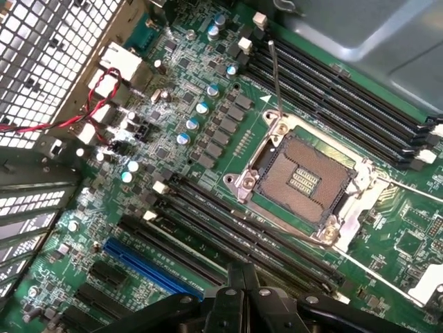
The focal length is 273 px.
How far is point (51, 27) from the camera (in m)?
0.133
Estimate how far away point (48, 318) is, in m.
0.206
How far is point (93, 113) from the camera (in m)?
0.189
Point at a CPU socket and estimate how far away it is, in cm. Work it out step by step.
Location: (303, 181)
Edge pixels: (254, 153), (359, 215)
Apparent size = √((359 - 254)² + (215 - 153)²) = 122 px
Physical size ≈ 8.6 cm
Distance = focal length × physical size / apparent size = 273 × 8.6 / 122 = 19.2 cm
